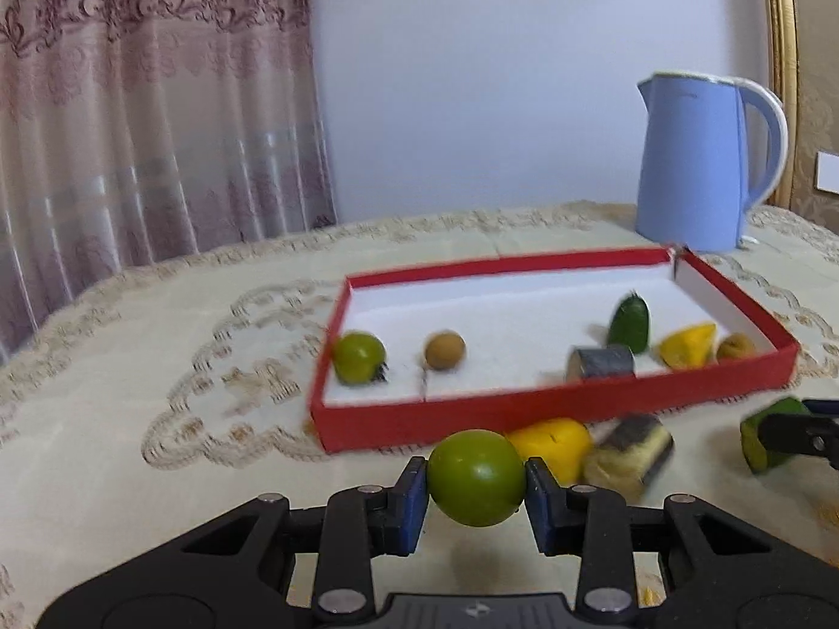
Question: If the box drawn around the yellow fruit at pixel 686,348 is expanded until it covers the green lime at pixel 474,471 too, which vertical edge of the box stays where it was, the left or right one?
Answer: right

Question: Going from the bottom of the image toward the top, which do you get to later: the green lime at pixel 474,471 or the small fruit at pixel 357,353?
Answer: the small fruit

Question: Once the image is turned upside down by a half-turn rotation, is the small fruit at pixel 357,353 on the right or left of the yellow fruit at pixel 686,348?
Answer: right

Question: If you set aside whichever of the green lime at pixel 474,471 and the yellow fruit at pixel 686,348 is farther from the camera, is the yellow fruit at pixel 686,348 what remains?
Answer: no

